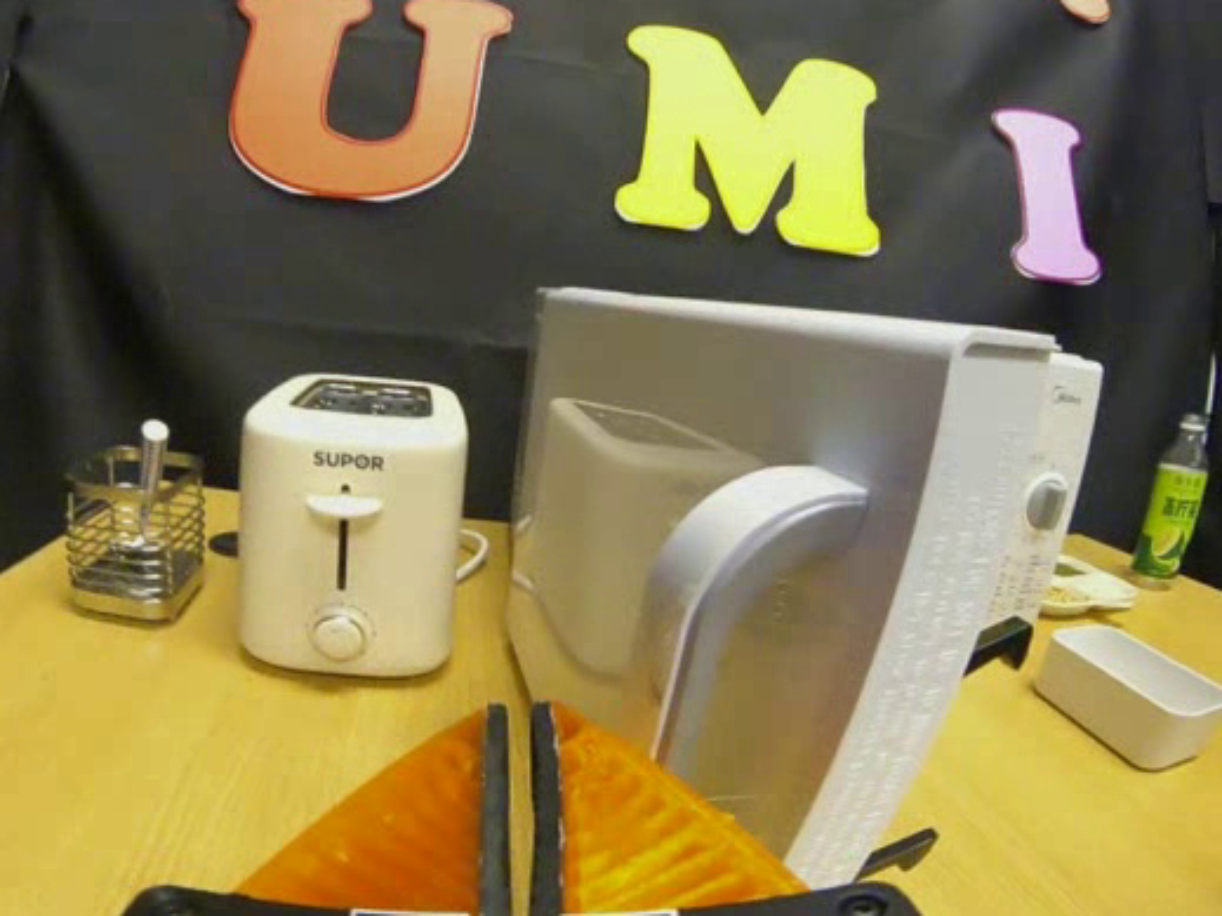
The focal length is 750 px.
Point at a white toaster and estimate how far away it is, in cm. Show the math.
Pixel: (352, 441)
Opposite edges: (241, 517), (459, 533)
Size in pixels = √((459 - 241)² + (533 - 517)²) = 219 px
Actual size ≈ 10.9 cm
Depth = focal length × actual size / size in pixels = 750 × 10.9 / 219 = 37.3 cm
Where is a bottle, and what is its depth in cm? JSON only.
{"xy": [1178, 476], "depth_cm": 53.4}
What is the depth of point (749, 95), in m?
0.804
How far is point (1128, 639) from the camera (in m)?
0.341
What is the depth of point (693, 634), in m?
0.124
